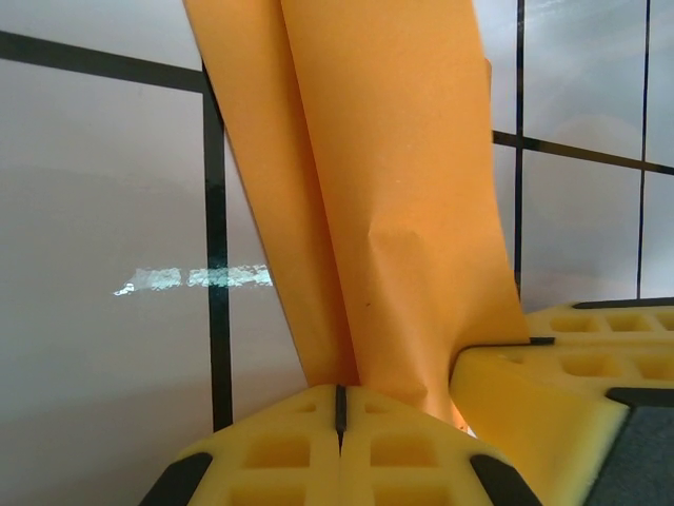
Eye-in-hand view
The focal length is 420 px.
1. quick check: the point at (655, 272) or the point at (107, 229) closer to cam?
the point at (107, 229)
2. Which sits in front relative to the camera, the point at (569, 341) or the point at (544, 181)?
the point at (569, 341)
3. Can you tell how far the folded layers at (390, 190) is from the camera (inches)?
3.3 inches
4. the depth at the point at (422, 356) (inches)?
3.7 inches
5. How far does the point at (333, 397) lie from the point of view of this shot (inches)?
3.3 inches
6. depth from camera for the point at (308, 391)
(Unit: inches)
3.4 inches
